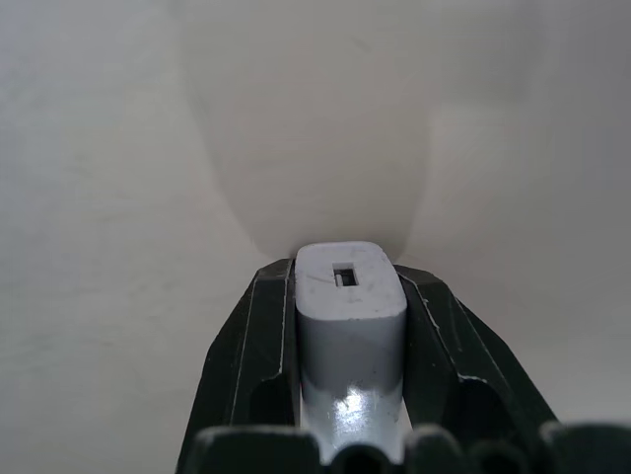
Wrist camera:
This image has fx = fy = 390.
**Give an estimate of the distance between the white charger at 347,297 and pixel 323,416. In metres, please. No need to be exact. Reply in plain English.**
It comes to 0.03 metres.

